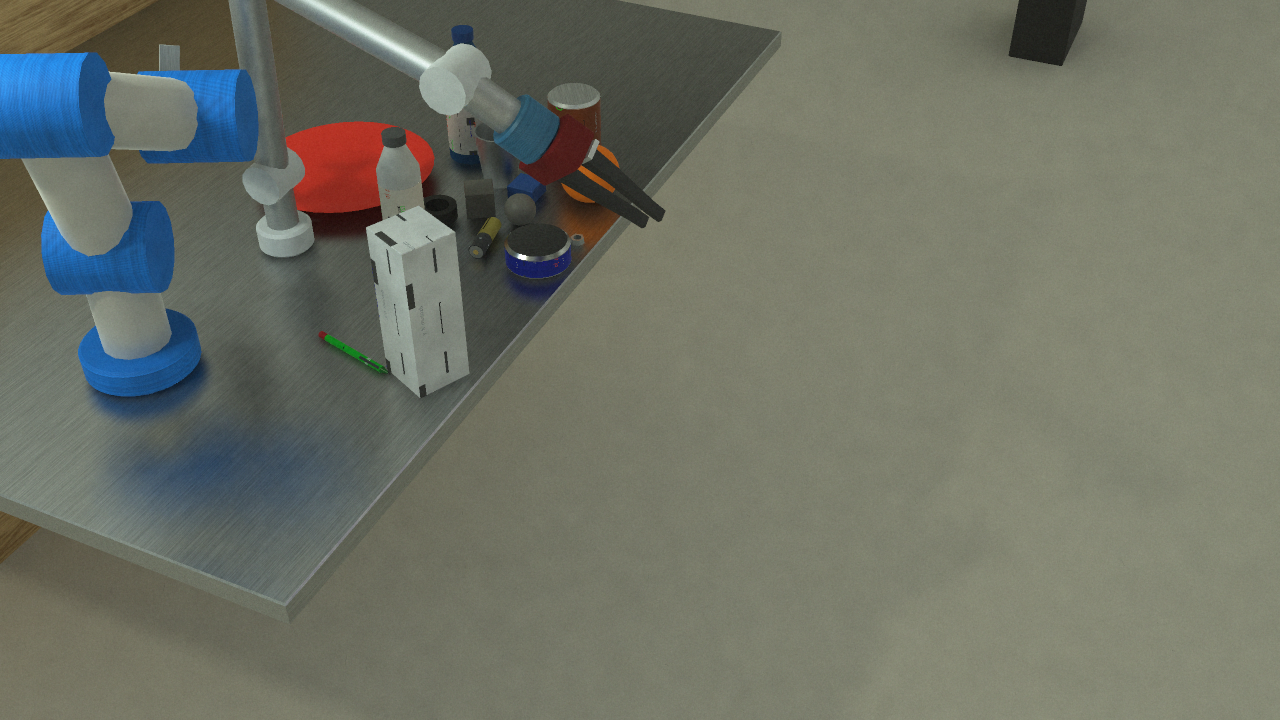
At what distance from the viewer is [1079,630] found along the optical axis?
2.26 metres

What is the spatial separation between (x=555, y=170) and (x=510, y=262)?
0.936 ft

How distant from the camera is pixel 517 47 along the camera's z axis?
7.280 ft

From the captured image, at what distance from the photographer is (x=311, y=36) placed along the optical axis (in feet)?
7.38

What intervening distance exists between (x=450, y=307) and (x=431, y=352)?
5.7 centimetres

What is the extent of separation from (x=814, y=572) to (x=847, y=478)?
0.26 meters

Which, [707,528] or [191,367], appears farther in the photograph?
[707,528]

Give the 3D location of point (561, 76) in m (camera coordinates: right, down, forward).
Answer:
(-0.126, -0.454, 2.137)

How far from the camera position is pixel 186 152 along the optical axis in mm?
1432

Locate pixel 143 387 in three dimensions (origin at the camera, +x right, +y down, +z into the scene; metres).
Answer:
(-0.560, 0.031, 1.505)

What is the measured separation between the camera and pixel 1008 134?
3592 millimetres

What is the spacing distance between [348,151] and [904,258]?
1583mm

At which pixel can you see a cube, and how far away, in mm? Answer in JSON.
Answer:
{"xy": [479, 198], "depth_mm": 1788}

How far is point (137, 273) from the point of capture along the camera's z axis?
4.674 feet

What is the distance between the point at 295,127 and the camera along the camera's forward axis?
200.4 cm

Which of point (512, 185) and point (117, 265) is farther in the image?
point (512, 185)

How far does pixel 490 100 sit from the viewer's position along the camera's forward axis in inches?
54.49

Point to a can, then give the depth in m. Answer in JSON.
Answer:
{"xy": [537, 251], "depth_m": 1.683}

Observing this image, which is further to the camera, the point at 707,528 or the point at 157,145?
the point at 707,528
